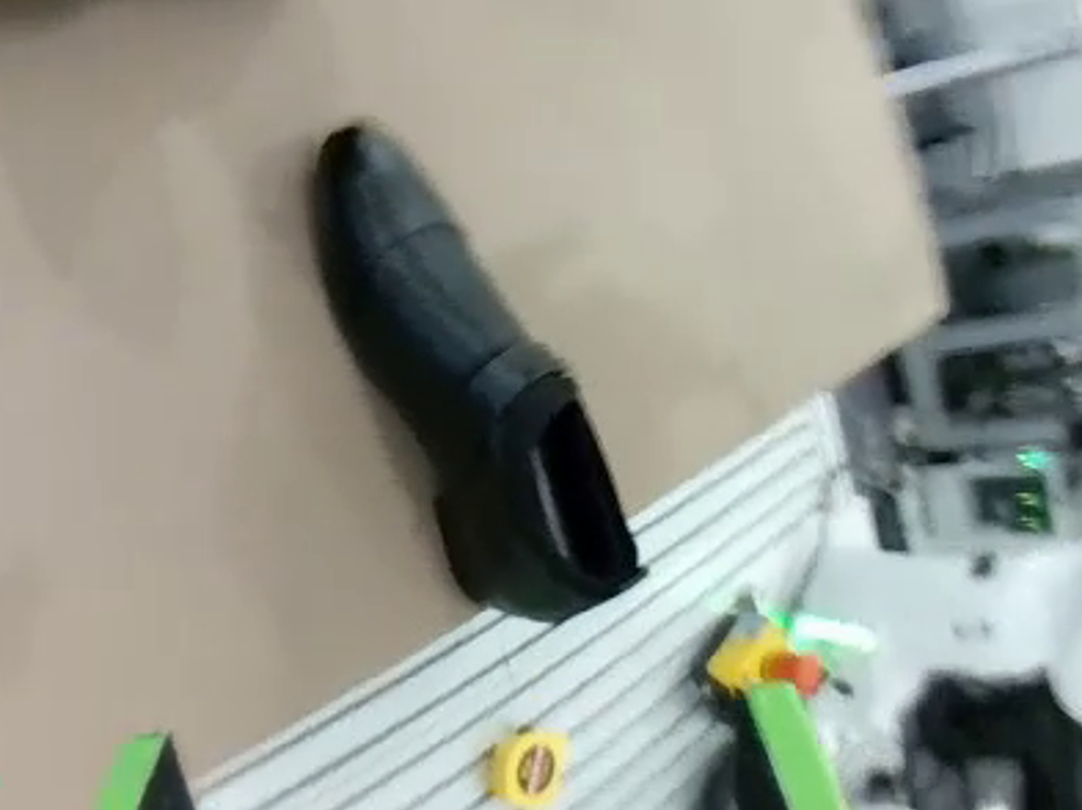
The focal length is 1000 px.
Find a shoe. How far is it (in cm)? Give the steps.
Position in the image: (538, 544)
Edge pixels: (351, 128), (577, 613)
Size in pixels = sqrt((577 - 351)^2 + (613 - 128)^2) = 535 px
Real size ≈ 26.4 cm
Distance from the camera = focal length * real size / size in pixels = 1000 * 26.4 / 535 = 49.3 cm
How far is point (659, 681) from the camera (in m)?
0.85
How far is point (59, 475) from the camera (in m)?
0.41
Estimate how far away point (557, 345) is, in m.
0.60
